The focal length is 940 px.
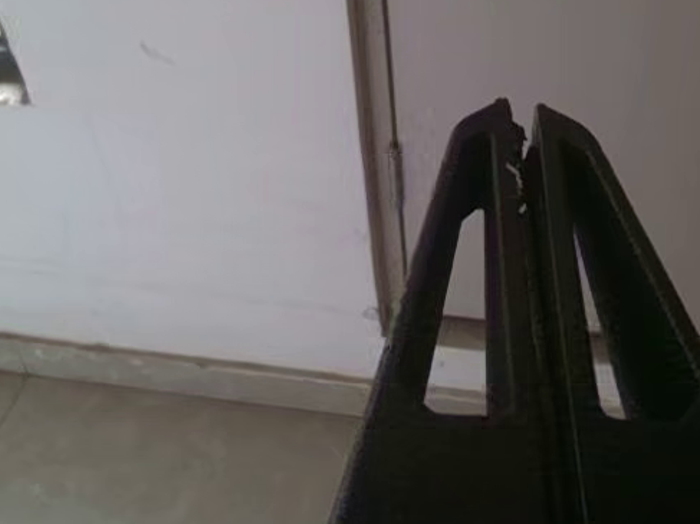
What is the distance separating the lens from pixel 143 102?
1.108 m

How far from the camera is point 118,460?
1.448 m

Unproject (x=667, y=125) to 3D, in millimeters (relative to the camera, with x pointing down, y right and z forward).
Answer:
(-147, 343, 984)

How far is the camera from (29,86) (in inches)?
44.60

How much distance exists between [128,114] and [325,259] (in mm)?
303

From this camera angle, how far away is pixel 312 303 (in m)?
1.303

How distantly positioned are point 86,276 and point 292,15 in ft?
1.899

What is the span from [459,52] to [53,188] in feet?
1.899

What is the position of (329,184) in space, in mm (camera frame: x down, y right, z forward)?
(-94, -22, 1131)

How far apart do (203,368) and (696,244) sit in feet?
2.440

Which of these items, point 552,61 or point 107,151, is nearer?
point 552,61

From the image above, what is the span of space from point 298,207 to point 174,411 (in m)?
0.478

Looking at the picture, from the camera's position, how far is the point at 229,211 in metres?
1.206

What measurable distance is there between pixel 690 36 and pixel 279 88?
0.441 meters

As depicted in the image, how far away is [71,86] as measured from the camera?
1.117 m

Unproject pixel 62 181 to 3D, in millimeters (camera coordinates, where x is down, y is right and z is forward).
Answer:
(-106, -364, 1240)

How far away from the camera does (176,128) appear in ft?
3.683

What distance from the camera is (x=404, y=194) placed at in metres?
1.153

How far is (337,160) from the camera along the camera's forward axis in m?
1.101
